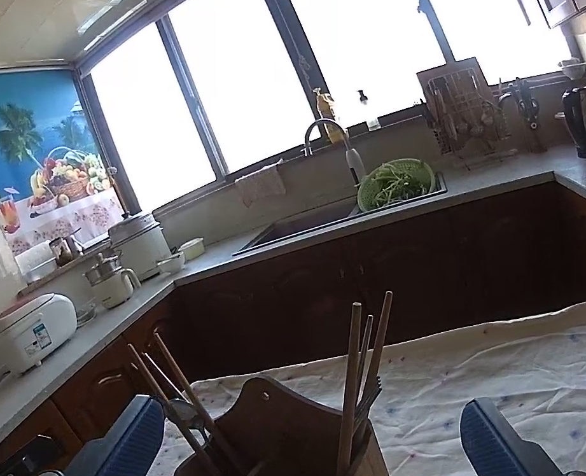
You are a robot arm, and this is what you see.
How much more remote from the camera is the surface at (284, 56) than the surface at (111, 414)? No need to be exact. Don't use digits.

Three feet

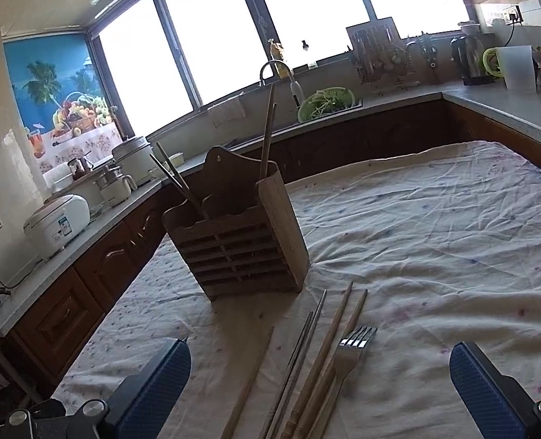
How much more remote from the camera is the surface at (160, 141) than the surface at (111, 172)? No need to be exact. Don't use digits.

Two feet

